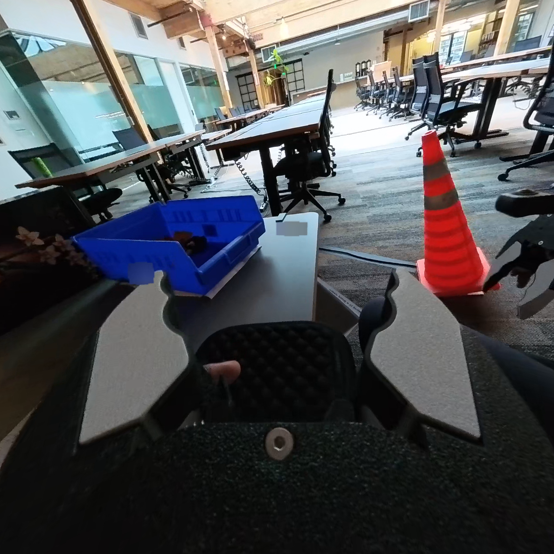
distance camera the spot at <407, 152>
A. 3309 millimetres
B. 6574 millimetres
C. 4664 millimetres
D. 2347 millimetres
A.
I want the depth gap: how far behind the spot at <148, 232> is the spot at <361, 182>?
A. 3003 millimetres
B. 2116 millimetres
B.
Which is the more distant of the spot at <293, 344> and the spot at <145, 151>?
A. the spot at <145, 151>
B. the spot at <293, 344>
A.
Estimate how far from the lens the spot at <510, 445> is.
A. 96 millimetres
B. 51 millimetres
B.
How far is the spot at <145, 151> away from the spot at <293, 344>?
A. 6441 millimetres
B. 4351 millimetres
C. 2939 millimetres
C.
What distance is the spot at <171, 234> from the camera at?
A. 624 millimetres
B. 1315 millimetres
A.
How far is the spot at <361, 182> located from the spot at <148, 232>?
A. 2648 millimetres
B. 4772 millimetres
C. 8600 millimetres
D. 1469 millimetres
A.
